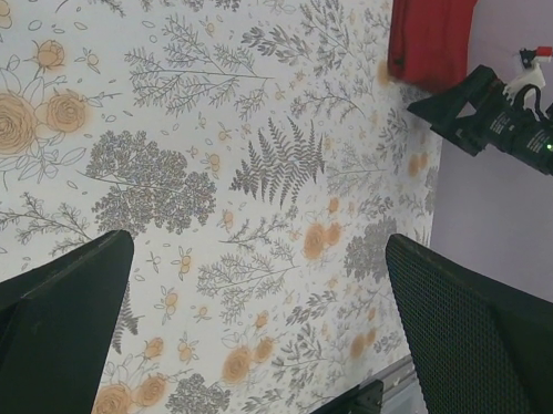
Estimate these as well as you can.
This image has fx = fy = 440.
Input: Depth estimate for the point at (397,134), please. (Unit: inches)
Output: 26.4in
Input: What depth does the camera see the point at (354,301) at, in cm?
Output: 63.9cm
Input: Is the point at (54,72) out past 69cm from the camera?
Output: no
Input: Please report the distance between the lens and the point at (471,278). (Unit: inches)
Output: 4.0in
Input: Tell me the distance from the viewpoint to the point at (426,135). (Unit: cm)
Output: 74.9cm
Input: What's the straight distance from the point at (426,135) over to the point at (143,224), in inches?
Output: 21.9in
